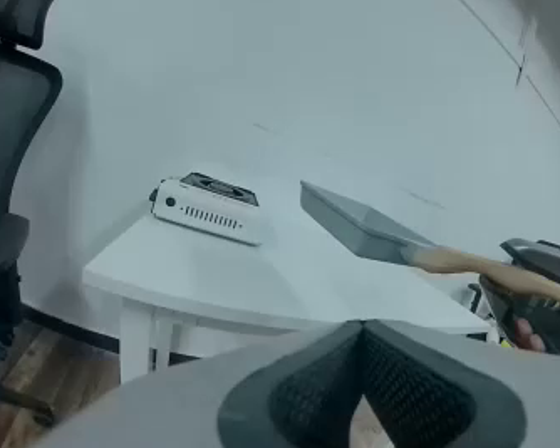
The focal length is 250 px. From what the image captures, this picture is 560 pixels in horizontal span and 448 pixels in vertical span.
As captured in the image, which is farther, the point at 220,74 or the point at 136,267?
the point at 220,74

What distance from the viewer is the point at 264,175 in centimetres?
94.6

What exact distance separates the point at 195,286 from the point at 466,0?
5.683 feet

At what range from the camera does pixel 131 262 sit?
399 mm

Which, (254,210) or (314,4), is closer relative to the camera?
(254,210)

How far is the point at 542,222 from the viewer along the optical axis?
134.2 cm

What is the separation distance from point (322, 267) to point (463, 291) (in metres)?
1.232

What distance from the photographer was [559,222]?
141.0 centimetres

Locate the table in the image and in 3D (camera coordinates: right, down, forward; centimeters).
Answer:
(220,277), at (-10.6, 9.4, 45.9)

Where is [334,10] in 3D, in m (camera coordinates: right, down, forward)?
(0.164, -0.842, 0.791)

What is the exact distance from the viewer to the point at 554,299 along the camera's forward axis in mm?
130

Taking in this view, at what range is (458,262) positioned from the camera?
0.664 ft

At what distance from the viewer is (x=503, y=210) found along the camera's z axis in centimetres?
120.9

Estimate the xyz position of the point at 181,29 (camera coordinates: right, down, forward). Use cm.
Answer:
(-38.4, -65.6, 75.9)

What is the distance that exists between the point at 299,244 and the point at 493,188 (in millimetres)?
1276

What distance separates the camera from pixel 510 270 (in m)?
0.157

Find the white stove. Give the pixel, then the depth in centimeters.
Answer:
(205, 212), 60.6 centimeters

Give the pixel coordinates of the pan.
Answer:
[362, 222]

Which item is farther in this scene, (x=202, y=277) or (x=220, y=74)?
(x=220, y=74)

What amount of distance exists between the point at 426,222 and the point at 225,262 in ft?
3.385
